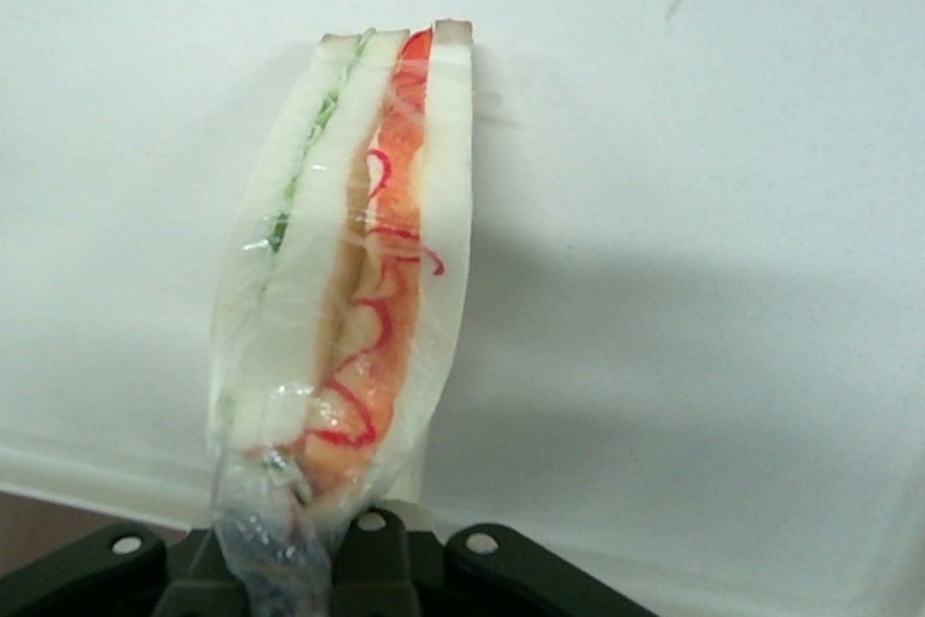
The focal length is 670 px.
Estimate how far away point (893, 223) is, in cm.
21.6
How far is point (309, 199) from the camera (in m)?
0.14
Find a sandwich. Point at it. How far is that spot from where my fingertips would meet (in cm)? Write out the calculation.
Where the fingertips would meet: at (328, 471), depth: about 16.3 cm
Sandwich: at (348, 283), depth: about 13.0 cm
Forward = object depth - fingertip depth = 13.0 - 16.3 = -3.3 cm
Right of the fingertips: about 0.6 cm
Down from the fingertips: about -4.7 cm
Straight-line distance = sqrt(forward^2 + right^2 + down^2) = sqrt((-3.3)^2 + 0.6^2 + (-4.7)^2) = 5.8 cm
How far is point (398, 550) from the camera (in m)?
0.11
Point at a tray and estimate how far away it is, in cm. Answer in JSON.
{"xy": [719, 180], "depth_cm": 21.6}
